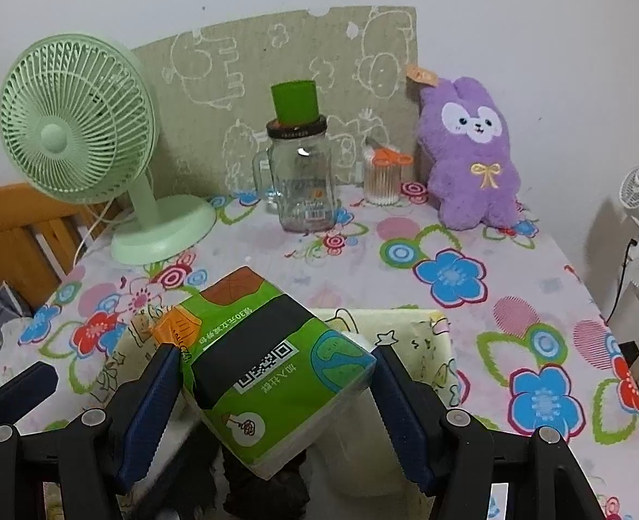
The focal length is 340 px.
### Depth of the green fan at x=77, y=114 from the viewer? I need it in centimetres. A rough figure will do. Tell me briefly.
Roughly 25 cm.

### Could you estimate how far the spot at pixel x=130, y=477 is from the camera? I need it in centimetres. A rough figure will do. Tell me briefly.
Maybe 6 cm.

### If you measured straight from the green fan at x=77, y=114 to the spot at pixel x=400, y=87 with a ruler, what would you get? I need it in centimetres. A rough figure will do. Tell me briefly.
The distance is about 43 cm.

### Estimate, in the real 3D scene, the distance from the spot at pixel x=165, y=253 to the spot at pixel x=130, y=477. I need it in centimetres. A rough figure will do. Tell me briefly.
My estimate is 40 cm.

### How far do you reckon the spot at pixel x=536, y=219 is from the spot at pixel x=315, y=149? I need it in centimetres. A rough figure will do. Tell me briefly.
Straight line: 34 cm.

